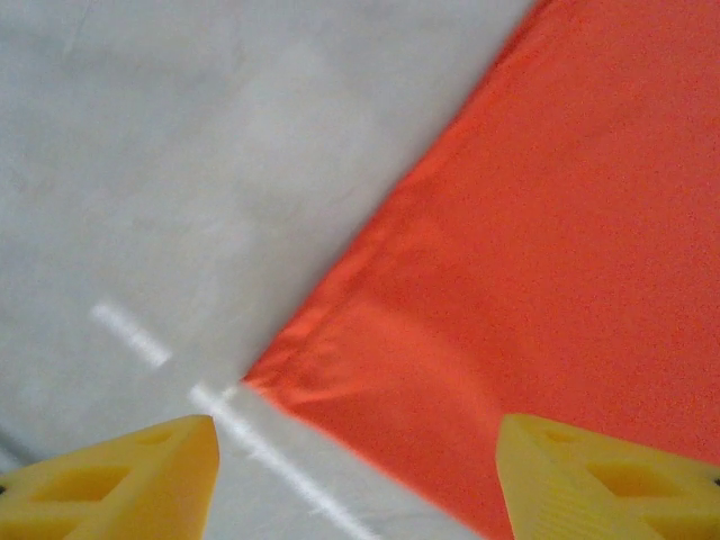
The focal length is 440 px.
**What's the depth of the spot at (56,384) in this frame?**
193 millimetres

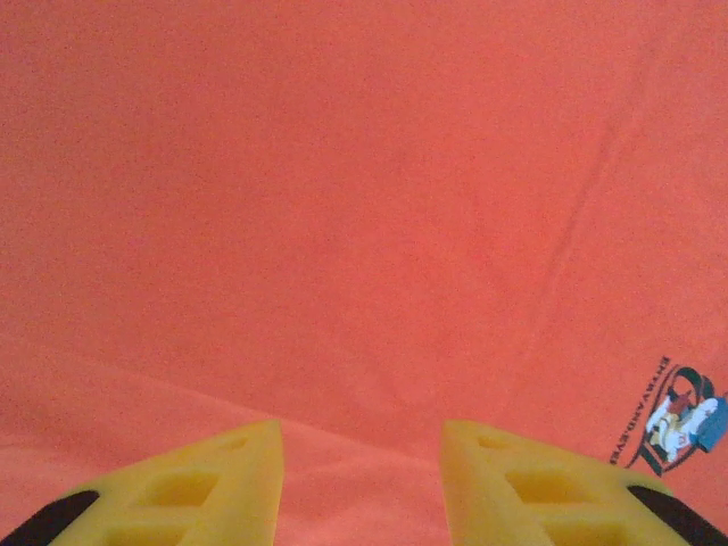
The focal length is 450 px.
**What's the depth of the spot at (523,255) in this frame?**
195 millimetres

